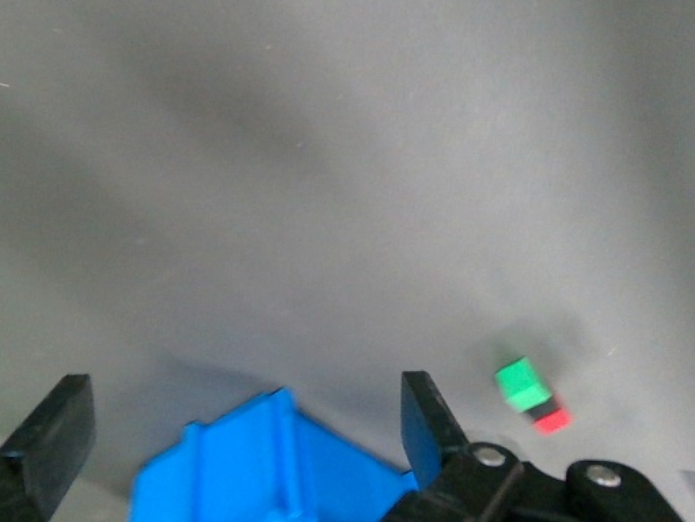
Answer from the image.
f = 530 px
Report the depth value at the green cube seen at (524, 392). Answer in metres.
0.562 m
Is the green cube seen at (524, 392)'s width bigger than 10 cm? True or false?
False
